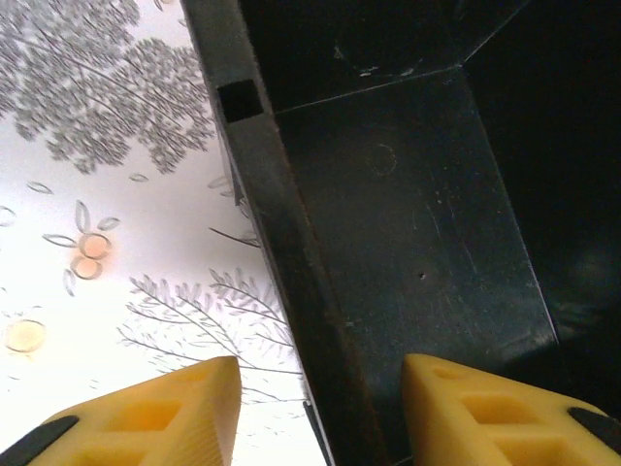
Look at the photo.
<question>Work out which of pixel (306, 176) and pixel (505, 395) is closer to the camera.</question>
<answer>Closer: pixel (505, 395)</answer>
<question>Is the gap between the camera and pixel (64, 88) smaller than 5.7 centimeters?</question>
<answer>No.</answer>
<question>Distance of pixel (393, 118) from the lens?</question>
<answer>Roughly 15.1 centimeters from the viewpoint.</answer>
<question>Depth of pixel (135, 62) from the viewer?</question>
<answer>14.1 centimeters, roughly.</answer>
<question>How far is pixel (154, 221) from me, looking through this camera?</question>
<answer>Around 13.7 centimeters.</answer>
